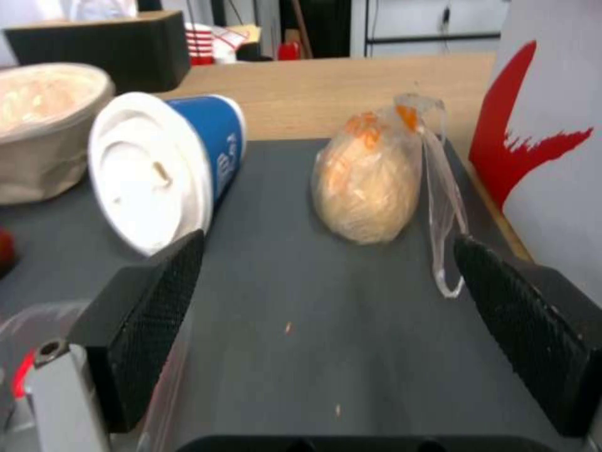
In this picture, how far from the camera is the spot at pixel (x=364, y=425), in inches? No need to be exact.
6 in.
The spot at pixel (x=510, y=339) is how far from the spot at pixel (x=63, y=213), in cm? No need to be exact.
34 cm.
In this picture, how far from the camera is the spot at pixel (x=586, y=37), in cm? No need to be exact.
15 cm.
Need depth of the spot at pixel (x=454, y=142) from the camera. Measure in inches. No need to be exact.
13 in.
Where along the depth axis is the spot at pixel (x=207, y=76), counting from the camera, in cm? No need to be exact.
51 cm.
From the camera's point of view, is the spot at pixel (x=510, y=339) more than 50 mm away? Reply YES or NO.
YES.
